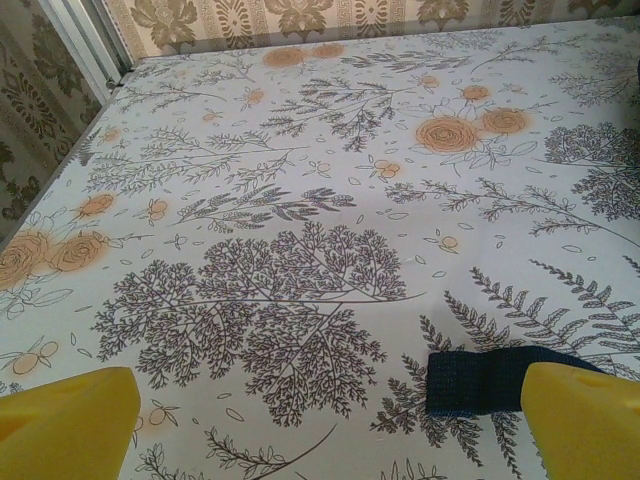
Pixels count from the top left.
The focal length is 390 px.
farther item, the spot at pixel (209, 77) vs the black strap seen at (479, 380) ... spot at pixel (209, 77)
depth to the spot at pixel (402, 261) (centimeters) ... 19.8
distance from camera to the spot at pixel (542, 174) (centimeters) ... 22.6
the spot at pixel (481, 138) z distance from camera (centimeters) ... 25.3
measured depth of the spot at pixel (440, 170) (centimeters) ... 23.8
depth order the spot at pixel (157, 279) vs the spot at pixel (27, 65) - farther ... spot at pixel (27, 65)
